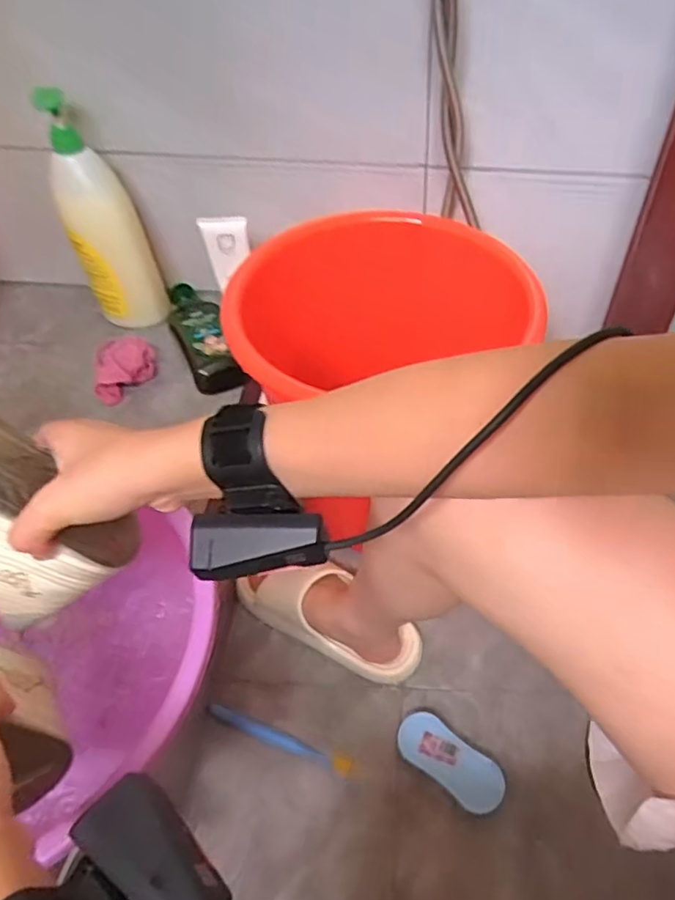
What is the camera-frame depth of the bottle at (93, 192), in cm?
73.6
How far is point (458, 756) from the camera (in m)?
0.637
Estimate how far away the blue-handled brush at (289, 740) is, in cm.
67.6
